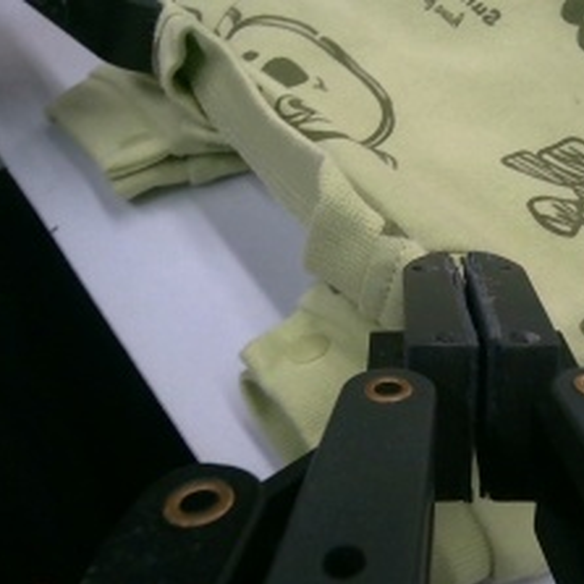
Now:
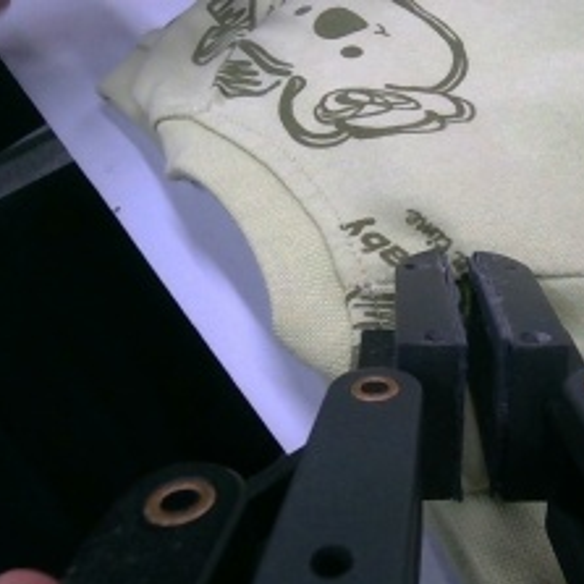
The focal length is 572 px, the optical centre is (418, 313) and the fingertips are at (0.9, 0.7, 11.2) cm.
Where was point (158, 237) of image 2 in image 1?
[95, 259]
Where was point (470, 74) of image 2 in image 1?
[395, 133]
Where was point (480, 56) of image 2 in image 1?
[406, 118]
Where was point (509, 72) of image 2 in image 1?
[429, 136]
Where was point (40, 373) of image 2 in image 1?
out of view
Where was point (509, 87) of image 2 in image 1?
[428, 149]
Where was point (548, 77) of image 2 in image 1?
[461, 145]
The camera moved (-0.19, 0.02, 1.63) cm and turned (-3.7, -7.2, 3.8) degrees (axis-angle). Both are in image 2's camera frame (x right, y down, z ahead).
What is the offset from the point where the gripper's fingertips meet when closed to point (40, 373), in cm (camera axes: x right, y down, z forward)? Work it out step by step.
Match in image 1: out of view, so can't triangulate
Estimated depth ≈ 26.9 cm
Right of the camera ≈ -18.0 cm
Down from the camera ≈ 2.8 cm
Offset = (right, down, depth) − fingertips = (-18.0, 2.8, 26.9) − (0.9, 0.7, 11.2) = (-18.9, 2.1, 15.7) cm
Is that point where the fingertips would close? no
